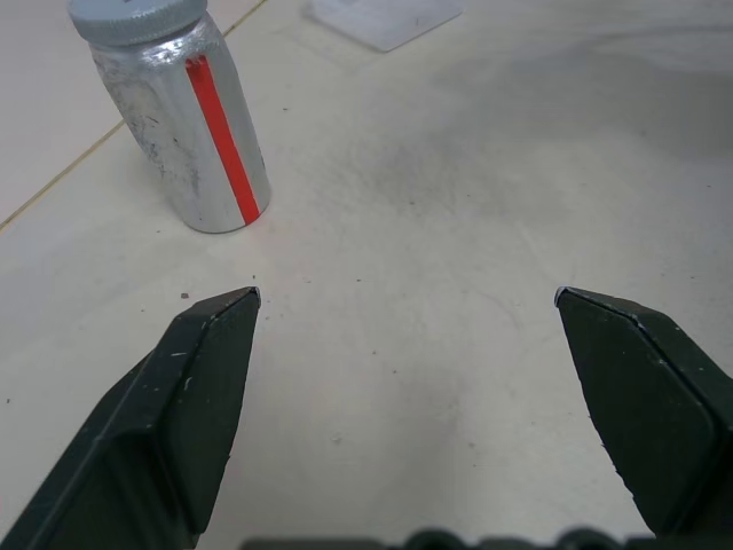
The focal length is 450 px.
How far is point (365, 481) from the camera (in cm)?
15.9
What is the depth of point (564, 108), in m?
0.28
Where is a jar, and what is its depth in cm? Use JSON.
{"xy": [190, 119], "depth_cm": 18.6}
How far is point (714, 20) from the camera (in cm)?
32.5
